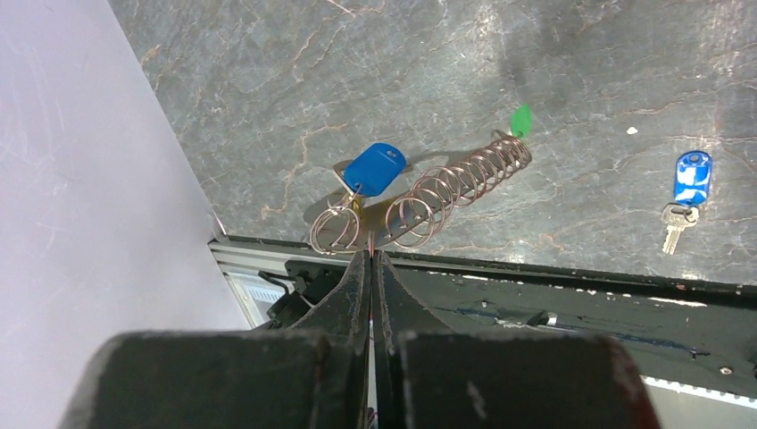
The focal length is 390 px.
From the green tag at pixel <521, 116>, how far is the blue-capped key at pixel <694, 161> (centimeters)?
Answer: They're about 14.0 cm apart.
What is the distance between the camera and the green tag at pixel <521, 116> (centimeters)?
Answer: Maybe 35.5 cm.
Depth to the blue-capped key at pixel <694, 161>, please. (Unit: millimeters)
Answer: 308 mm, roughly.
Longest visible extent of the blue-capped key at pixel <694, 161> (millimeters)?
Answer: around 48 mm
